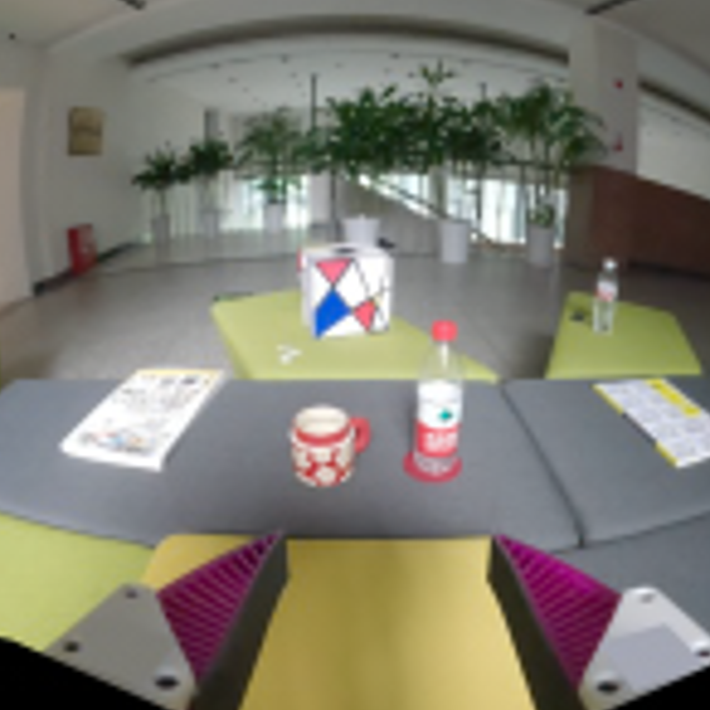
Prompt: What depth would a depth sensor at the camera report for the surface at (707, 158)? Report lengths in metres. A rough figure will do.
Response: 5.8 m

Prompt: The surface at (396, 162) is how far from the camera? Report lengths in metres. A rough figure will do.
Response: 3.6 m

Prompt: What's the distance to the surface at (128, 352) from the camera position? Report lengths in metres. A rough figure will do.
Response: 2.1 m

